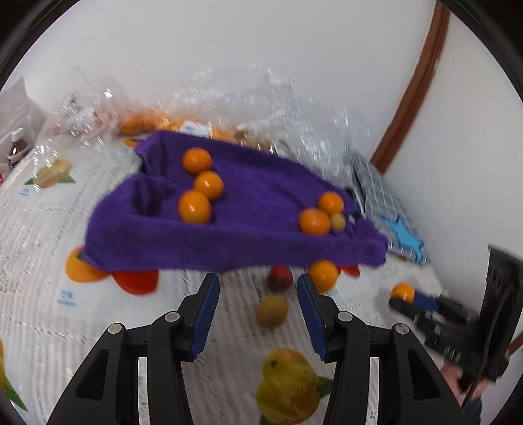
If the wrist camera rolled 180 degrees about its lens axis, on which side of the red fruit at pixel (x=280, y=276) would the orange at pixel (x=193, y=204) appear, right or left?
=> Right
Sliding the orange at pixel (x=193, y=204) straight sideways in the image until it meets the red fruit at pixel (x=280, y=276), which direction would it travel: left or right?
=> Right
